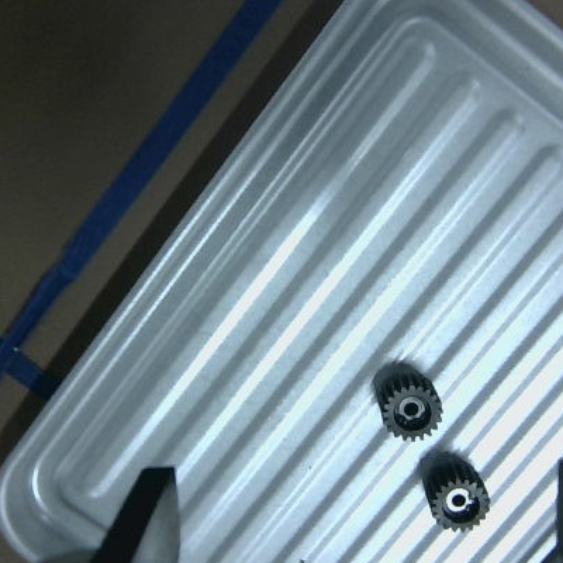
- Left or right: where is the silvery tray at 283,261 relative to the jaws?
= left
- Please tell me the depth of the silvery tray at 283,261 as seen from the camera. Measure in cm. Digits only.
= 23.2
